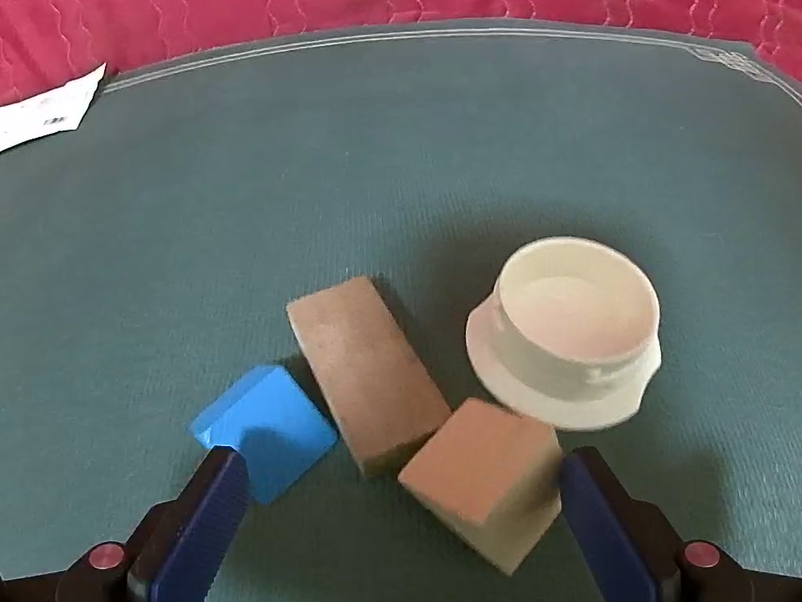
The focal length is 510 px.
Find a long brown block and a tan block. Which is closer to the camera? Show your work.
Long brown block: pixel (364, 376), depth: about 13.8 cm
Tan block: pixel (483, 479), depth: about 11.0 cm
Depths: 11.0 < 13.8
Answer: tan block
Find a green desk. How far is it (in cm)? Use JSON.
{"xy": [93, 266], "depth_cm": 19.7}
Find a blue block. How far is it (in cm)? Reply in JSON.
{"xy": [266, 434], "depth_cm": 12.8}
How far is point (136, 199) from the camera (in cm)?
22.8
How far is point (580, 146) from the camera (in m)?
0.242
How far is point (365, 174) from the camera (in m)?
0.228
